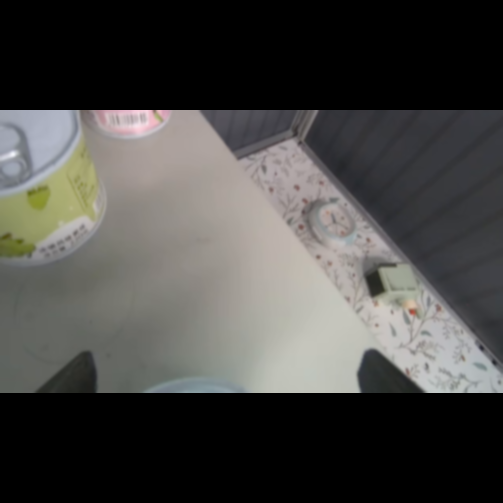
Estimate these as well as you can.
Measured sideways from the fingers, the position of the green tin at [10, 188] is 3.4 inches left.
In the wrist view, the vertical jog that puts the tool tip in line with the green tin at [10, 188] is 1.8 inches up.
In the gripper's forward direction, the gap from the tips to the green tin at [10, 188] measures 1.6 inches.
